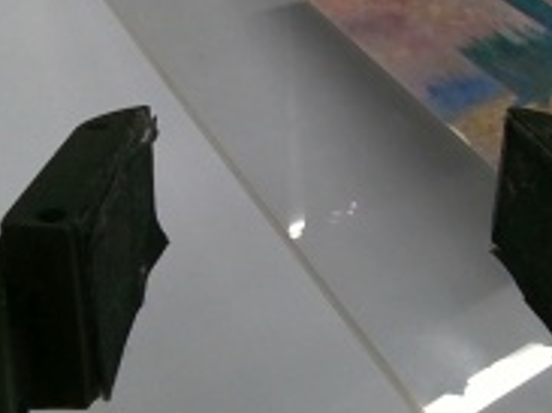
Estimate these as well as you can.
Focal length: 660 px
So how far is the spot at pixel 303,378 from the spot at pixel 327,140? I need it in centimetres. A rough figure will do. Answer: approx. 9cm
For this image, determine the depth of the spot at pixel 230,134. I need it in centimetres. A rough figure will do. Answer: approx. 24cm
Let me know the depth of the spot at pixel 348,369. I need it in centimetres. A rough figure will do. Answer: approx. 20cm
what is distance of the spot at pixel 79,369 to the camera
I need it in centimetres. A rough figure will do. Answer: approx. 8cm
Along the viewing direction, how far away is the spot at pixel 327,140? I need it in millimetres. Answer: approx. 247mm
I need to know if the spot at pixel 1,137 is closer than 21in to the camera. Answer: yes
